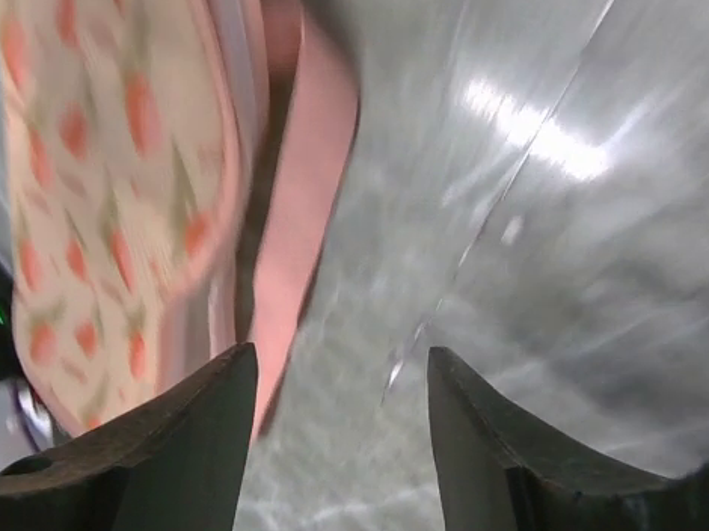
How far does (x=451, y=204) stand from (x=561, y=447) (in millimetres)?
97

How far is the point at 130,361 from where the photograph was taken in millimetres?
278

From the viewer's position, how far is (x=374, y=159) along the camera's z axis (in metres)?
0.182

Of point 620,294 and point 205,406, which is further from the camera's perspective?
point 620,294

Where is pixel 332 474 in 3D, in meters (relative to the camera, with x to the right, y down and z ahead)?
(-0.009, 0.087, 0.245)

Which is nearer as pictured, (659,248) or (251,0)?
(659,248)

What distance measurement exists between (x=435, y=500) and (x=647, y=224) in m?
0.125

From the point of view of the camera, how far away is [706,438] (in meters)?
0.140

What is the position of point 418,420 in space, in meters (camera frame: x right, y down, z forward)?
(0.022, 0.053, 0.202)

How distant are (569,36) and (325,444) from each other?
6.91 inches

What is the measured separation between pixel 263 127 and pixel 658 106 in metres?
0.107

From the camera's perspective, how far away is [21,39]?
252mm

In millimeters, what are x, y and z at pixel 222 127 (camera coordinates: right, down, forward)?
(-39, -41, 176)

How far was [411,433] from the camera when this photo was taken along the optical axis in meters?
0.207

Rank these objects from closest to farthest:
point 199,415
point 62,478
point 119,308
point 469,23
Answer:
point 62,478
point 199,415
point 469,23
point 119,308

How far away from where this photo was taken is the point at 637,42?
0.126 metres

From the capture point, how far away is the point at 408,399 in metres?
0.203

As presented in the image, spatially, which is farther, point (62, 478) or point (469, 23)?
point (469, 23)

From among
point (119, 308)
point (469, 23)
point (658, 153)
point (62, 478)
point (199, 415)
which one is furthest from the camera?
point (119, 308)

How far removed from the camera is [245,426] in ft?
0.437

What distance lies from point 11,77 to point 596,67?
252 mm

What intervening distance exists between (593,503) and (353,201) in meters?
0.156

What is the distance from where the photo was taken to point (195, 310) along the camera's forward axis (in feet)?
0.751
